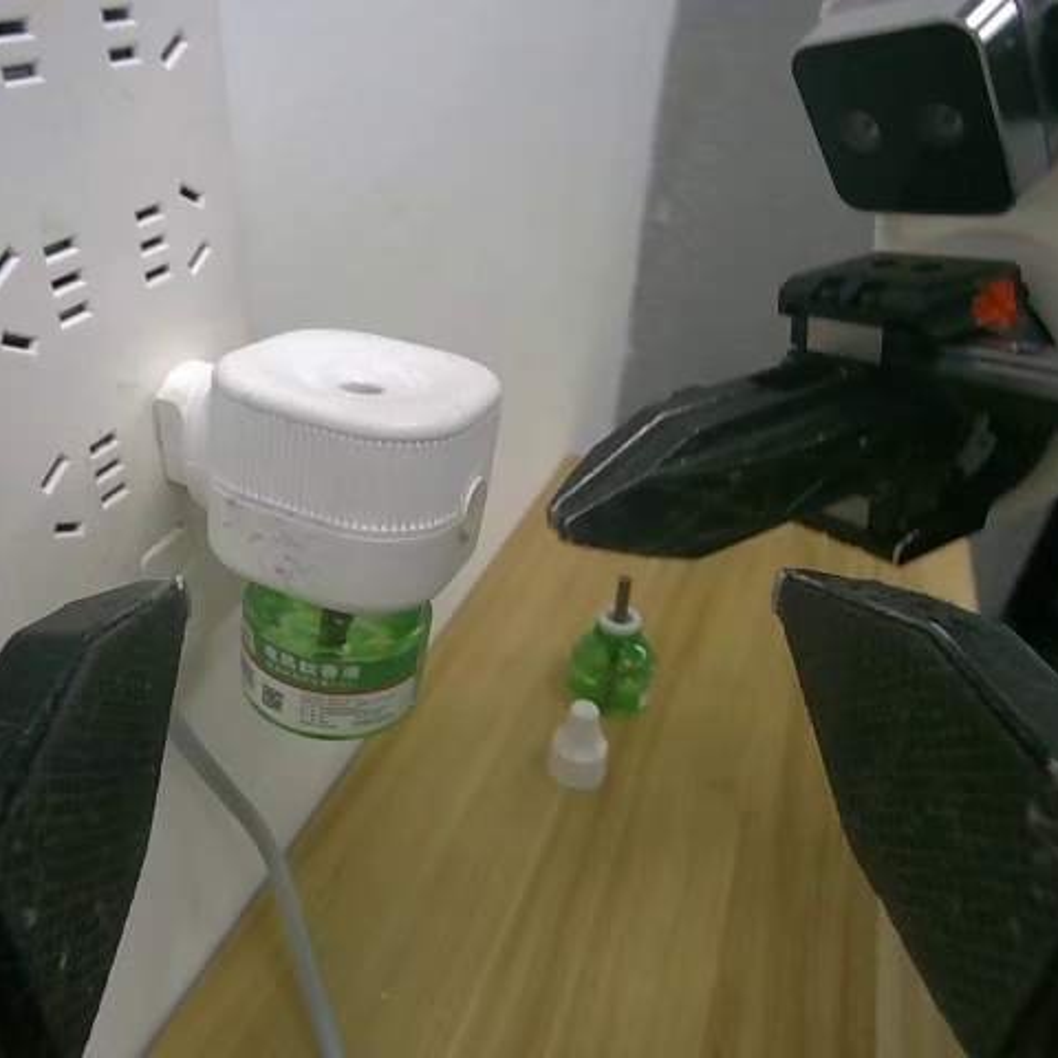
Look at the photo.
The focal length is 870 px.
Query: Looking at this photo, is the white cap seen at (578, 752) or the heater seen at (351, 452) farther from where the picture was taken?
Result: The white cap is further.
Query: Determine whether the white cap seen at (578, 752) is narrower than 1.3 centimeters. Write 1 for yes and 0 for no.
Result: 0
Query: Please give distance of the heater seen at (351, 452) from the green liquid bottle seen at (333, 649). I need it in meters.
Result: Roughly 0.050 meters in a straight line.
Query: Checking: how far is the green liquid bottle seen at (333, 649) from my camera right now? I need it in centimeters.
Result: 18.6 centimeters, roughly.
